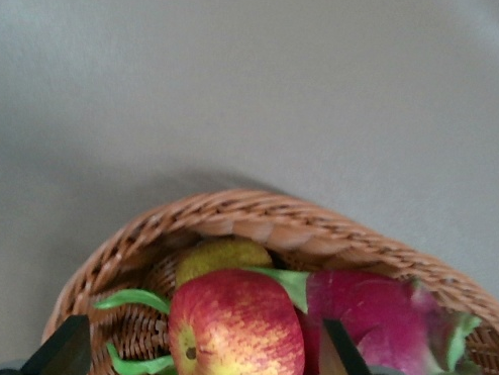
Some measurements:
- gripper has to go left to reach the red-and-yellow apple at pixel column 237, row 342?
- no
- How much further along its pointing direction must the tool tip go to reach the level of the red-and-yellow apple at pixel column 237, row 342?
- Approx. 0.7 centimetres.
